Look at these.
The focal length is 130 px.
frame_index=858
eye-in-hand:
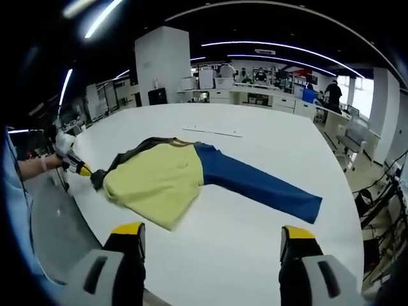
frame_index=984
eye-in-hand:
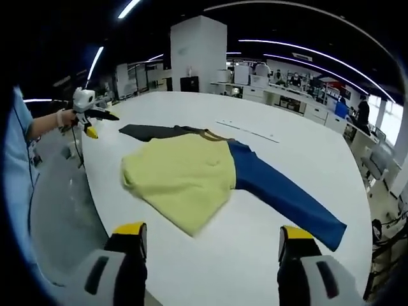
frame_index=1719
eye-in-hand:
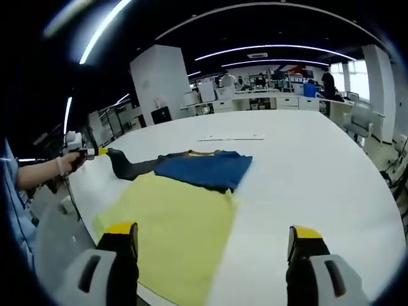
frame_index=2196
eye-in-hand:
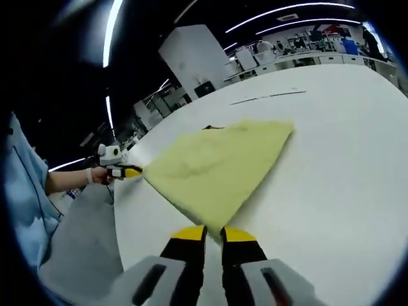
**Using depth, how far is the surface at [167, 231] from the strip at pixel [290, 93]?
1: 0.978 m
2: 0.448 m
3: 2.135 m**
2

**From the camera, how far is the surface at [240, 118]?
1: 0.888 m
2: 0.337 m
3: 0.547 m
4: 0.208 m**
2

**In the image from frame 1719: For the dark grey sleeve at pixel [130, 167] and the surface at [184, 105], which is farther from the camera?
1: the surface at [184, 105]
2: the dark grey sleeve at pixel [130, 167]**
1

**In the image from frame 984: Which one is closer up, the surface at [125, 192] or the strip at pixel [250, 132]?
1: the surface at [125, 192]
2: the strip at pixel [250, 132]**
1

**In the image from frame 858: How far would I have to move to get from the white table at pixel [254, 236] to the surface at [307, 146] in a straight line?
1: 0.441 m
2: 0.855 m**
1

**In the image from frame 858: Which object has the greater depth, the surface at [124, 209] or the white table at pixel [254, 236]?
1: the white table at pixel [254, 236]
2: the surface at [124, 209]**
2

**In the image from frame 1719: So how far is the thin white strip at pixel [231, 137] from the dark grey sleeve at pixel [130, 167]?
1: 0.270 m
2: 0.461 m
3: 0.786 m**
2

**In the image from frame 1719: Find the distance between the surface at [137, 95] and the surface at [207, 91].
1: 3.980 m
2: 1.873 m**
2

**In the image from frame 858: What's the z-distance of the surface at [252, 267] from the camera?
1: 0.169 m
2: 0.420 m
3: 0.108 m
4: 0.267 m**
1

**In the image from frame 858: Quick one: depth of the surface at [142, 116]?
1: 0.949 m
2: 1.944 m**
1

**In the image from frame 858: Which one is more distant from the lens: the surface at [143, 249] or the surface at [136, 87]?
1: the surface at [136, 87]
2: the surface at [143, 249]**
1

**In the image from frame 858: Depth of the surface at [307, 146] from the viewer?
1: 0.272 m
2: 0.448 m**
2

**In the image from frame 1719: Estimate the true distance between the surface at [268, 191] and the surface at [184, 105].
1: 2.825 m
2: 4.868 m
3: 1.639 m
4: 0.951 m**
1

